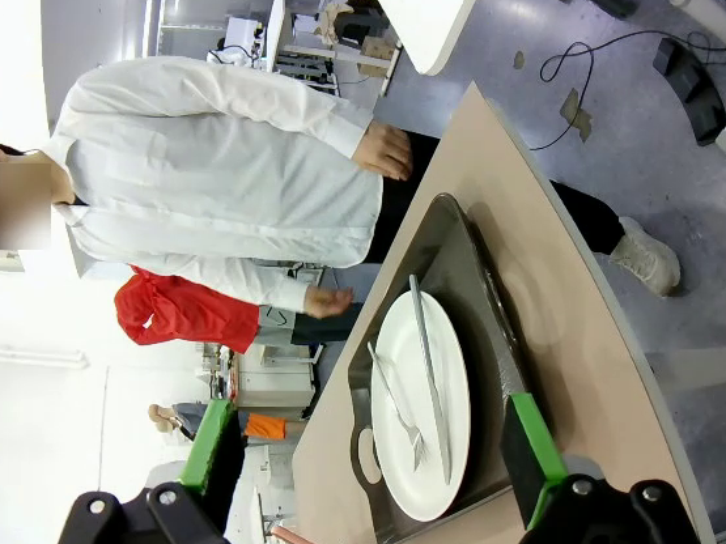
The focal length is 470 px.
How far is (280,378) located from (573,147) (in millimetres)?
3842

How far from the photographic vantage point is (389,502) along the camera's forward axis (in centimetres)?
59.6

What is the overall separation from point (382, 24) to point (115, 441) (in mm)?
5087

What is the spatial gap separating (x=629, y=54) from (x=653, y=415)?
4.489ft

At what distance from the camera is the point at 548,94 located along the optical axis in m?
1.56

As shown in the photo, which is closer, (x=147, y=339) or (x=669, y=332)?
(x=669, y=332)

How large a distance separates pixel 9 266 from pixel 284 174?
5179mm

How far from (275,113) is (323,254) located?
303 mm

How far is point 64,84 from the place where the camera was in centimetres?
298.6

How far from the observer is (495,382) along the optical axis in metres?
0.40

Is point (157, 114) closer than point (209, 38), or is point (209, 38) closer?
point (157, 114)

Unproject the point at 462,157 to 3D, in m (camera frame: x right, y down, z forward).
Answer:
(0.106, -0.123, 0.491)

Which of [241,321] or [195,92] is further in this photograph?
[241,321]

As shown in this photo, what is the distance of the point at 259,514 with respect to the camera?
4394 mm

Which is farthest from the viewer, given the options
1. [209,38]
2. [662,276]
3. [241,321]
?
[209,38]

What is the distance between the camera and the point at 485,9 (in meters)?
1.98

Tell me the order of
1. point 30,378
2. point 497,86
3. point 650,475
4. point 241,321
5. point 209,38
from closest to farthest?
point 650,475
point 497,86
point 241,321
point 30,378
point 209,38

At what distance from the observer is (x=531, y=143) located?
65.07 inches

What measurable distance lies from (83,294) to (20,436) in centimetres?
184.5

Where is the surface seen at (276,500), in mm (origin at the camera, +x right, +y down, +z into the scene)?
(-983, 2539, 4810)

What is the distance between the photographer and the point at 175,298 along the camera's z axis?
103.39 inches

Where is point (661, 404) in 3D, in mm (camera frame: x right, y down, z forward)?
(184, 82, 244)

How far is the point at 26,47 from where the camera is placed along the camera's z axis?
2293mm
